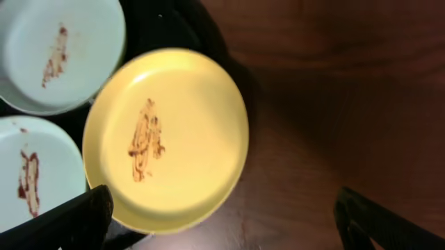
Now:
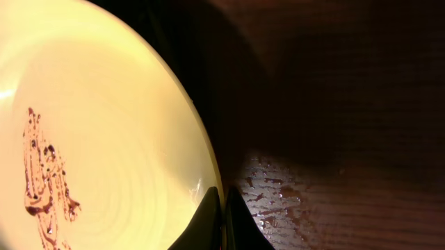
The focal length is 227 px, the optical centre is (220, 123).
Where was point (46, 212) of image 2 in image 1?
[141, 154]
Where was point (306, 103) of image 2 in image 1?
[278, 114]
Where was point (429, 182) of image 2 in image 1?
[322, 149]
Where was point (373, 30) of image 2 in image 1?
[303, 91]
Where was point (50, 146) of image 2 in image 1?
[155, 118]
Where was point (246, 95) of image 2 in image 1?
[254, 108]
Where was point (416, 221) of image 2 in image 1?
[318, 165]
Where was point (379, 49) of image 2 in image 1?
[305, 98]
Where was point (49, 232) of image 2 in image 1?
[139, 166]
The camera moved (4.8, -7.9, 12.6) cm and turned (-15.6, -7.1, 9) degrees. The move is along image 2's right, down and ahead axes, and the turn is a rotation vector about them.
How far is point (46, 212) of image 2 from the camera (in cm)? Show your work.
Same point in image 1: (141, 154)
Lens distortion: small
Corrected for the turn = (141, 154) rotated by (15.6, 7.1, -9) degrees = (173, 101)
Disparity in x = 173 - 46 = 127 px
Pixels from centre = 173 - 220 = -47 px
Depth = (focal length × move right - pixels from centre × move ahead) / disparity = (227 × 4.8 - (-47) × 12.6) / 127 = (1089.6 - (-592.2)) / 127 = 1681.8 / 127 = 13.2 cm
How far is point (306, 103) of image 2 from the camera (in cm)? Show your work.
Same point in image 1: (278, 114)
Lens distortion: small
Corrected for the turn = (278, 114) rotated by (15.6, 7.1, -9) degrees = (306, 36)
Disparity in y = 36 - 103 = -67 px
Pixels from centre = 36 - 123 = -87 px
Depth = (focal length × move down - pixels from centre × move ahead) / disparity = (227 × (-7.9) - (-87) × 12.6) / (-67) = (-1793.3 - (-1096.2)) / (-67) = -697.1 / (-67) = 10.4 cm
